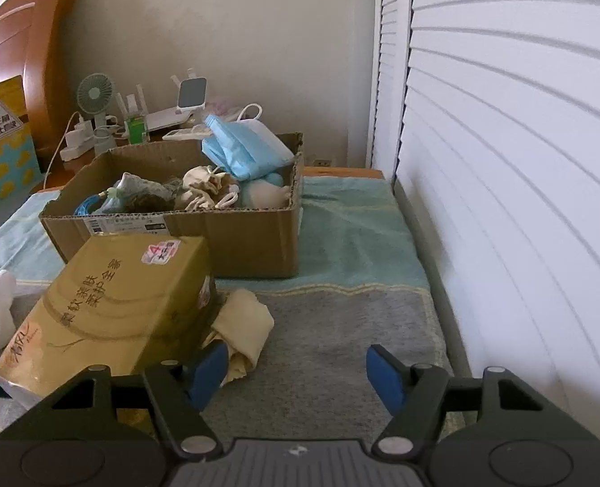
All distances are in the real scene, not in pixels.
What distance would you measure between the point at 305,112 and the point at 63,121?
0.70 metres

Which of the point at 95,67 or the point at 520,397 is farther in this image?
the point at 95,67

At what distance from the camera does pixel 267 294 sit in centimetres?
24.0

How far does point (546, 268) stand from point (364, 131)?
2.707 ft

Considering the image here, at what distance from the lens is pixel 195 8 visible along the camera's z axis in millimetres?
704

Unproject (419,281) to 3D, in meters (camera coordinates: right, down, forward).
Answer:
(0.094, 0.029, 0.248)

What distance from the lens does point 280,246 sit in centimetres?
23.2

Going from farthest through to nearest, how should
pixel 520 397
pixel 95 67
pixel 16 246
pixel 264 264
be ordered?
1. pixel 95 67
2. pixel 16 246
3. pixel 264 264
4. pixel 520 397

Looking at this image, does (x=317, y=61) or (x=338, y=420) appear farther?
(x=317, y=61)

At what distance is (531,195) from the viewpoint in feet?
0.45

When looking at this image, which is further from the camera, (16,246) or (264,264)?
(16,246)

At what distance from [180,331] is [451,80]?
27.4 cm

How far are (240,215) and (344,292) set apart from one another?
9.0cm

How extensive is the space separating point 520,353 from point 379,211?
0.22 metres

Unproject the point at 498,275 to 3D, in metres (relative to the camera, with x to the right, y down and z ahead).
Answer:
(0.118, 0.017, 0.172)

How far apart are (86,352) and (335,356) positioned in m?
0.14

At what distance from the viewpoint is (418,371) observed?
0.09m

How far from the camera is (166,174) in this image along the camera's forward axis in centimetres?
34.2

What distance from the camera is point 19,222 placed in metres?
0.36

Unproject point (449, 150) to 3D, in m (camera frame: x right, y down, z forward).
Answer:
(0.123, -0.079, 0.250)

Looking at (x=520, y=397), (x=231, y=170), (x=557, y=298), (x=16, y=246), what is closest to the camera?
(x=520, y=397)

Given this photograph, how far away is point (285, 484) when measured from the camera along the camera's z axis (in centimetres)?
4.4

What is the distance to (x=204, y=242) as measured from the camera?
203 millimetres
